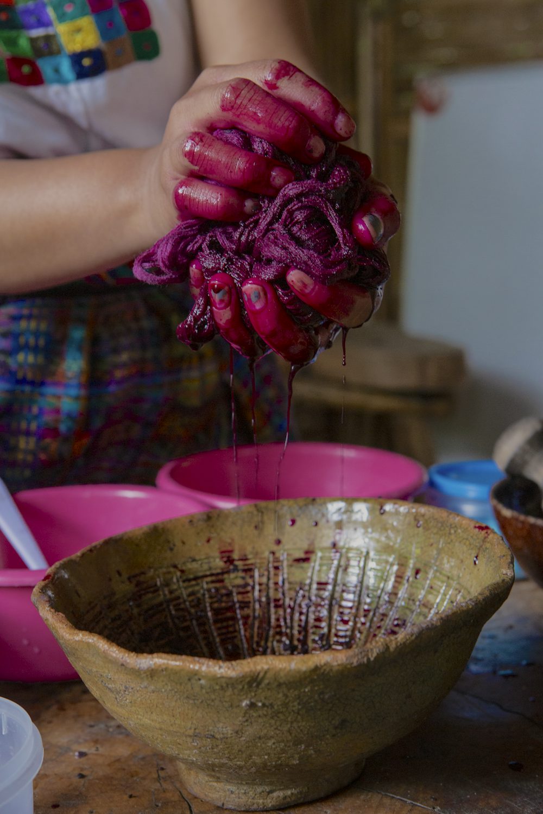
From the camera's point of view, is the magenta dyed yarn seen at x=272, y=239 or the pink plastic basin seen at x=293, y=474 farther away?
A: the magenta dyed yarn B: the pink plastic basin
B
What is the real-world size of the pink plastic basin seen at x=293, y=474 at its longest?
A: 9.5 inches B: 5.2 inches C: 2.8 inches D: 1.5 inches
A
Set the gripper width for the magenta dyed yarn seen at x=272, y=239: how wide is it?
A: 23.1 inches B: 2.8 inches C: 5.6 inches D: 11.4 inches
C
